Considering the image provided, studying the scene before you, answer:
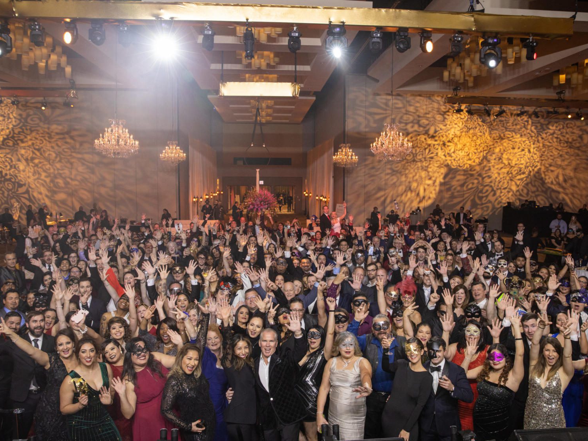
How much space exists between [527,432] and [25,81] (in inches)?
549

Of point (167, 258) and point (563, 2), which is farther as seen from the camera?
point (563, 2)

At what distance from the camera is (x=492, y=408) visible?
3.48 meters

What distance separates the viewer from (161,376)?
3.58 m

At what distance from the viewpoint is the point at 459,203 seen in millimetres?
18858

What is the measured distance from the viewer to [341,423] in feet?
11.6

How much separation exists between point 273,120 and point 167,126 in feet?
13.5

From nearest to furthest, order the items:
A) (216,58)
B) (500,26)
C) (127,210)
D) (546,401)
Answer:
(546,401) → (500,26) → (216,58) → (127,210)

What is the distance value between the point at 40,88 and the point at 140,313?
12179mm

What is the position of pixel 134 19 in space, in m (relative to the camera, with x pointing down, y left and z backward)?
(-2.25, 1.78, -5.50)

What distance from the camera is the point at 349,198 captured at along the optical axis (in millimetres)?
17837

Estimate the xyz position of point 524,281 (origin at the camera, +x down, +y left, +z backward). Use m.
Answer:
(0.76, -2.85, -5.98)

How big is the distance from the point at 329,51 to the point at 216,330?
393 centimetres

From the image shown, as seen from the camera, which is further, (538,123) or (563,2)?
(538,123)

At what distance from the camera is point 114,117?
1749 cm

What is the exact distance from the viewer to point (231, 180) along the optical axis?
27514 mm

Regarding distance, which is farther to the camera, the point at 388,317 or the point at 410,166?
the point at 410,166

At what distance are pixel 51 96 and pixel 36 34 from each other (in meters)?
9.58

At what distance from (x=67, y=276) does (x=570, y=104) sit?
14.6 meters

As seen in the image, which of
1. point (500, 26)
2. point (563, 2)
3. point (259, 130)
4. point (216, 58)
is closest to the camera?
point (500, 26)

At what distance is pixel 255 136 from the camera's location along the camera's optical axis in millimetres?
26172

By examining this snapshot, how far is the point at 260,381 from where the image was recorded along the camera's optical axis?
3688 mm

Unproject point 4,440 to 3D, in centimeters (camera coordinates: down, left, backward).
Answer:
(183, 241, -413)
